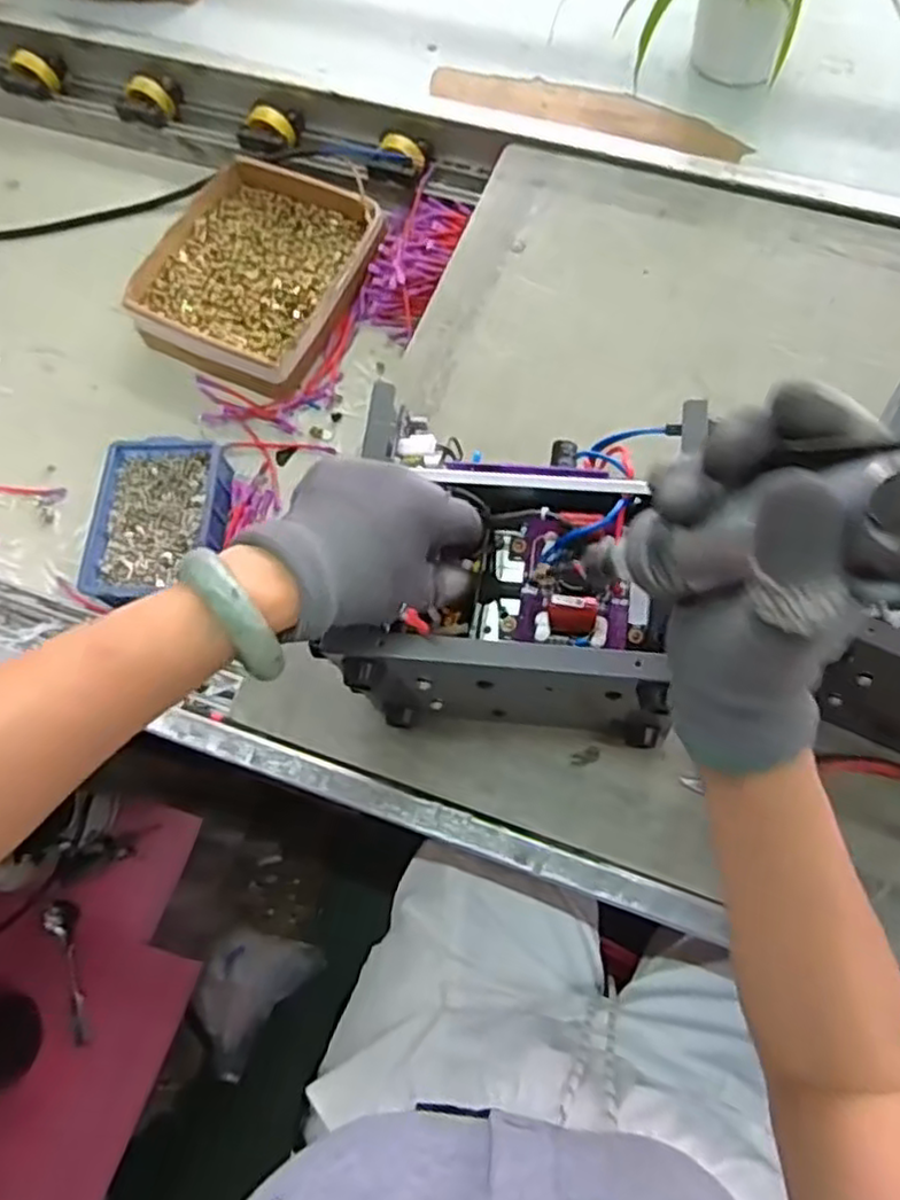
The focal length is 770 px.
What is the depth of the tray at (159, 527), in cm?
68.2
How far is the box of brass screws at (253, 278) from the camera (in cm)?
77.4
